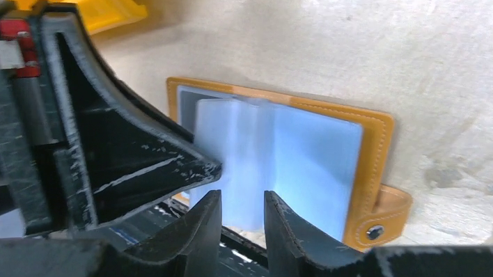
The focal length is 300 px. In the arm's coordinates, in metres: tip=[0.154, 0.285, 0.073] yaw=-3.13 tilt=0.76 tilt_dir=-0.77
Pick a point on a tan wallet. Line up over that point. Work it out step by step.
Tan wallet: at (379, 205)
Spot straight below the gripper: (290, 167)
Error right in the image ≈ 0.054 m
Error up in the image ≈ -0.015 m
Image right, in the arm's axes = (cos(yaw), sin(yaw)) = (cos(-3.13), sin(-3.13)) = (-1.000, -0.012)
Image up, in the arm's axes = (-sin(yaw), cos(yaw)) = (0.012, -1.000)
Move = error right * image right + error up * image up = 0.054 * (-1.000, -0.012) + (-0.015) * (0.012, -1.000) = (-0.054, 0.014) m
New position = tip + move = (0.154, 0.285) + (-0.054, 0.014) = (0.100, 0.299) m
Length of the move = sqrt((-0.054)^2 + 0.014^2) = 0.056 m
Lined up before the move (within 0.02 m)? 0.056 >= 0.02, so no
